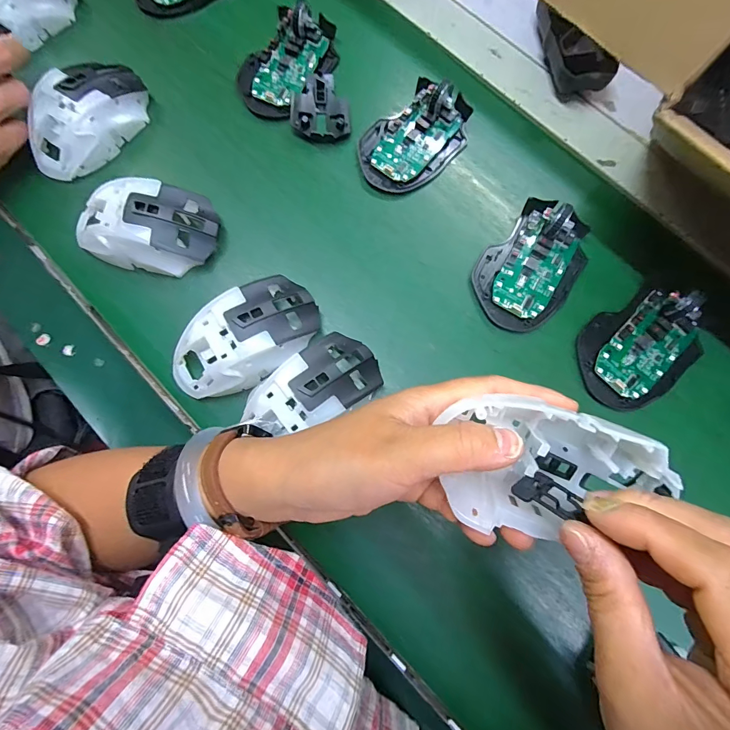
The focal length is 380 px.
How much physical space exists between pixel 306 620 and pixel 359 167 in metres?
0.33

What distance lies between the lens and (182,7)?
362 mm

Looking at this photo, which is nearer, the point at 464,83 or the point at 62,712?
the point at 62,712

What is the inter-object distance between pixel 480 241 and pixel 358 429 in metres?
0.22

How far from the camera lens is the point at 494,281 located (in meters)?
0.30

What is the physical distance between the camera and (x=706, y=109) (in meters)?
0.23

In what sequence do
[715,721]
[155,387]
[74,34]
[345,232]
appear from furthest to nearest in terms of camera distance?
[74,34] > [345,232] > [155,387] > [715,721]

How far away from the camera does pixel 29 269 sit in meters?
0.29

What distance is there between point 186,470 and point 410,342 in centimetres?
17.9

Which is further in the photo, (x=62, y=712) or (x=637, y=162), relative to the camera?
(x=637, y=162)

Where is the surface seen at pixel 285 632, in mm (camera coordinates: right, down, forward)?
(-36, 121, 170)

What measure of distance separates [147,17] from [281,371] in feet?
1.23

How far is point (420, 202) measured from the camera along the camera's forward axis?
1.058ft

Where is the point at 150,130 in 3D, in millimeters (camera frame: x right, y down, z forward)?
(-190, -208, 332)

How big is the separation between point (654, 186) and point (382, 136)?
24.4 cm

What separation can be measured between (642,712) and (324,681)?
0.12 m

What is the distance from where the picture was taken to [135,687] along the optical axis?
5.29 inches

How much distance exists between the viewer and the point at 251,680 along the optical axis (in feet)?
0.52

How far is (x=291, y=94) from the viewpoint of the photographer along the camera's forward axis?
33.7cm

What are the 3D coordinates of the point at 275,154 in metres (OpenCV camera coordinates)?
(-0.079, -0.187, 0.333)

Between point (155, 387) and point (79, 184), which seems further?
point (79, 184)

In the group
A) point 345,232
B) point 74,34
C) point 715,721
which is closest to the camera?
point 715,721

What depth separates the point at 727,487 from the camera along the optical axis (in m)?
0.27
